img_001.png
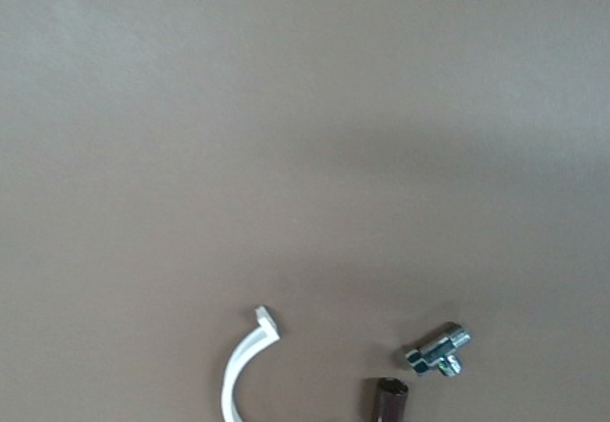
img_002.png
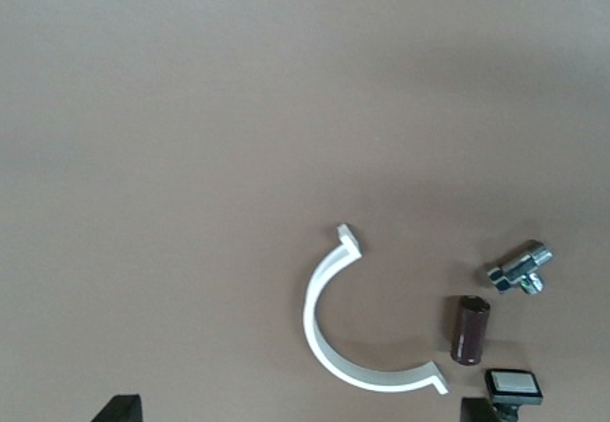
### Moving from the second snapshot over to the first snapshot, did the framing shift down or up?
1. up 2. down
1.

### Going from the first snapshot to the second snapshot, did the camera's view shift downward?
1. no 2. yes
2.

